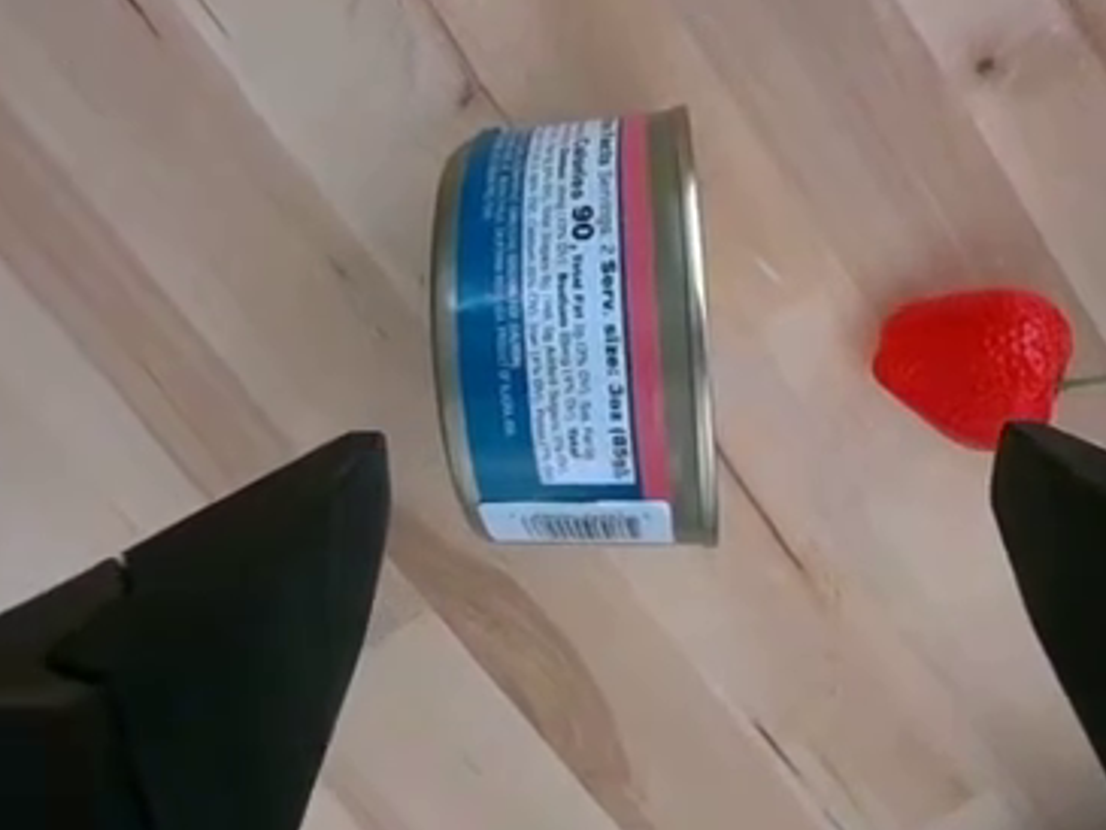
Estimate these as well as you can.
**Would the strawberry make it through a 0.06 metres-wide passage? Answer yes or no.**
Yes.

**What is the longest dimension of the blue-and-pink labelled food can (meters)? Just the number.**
0.073

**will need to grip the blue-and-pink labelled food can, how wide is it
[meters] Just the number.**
0.044

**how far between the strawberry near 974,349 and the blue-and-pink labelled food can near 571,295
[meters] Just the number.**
0.102

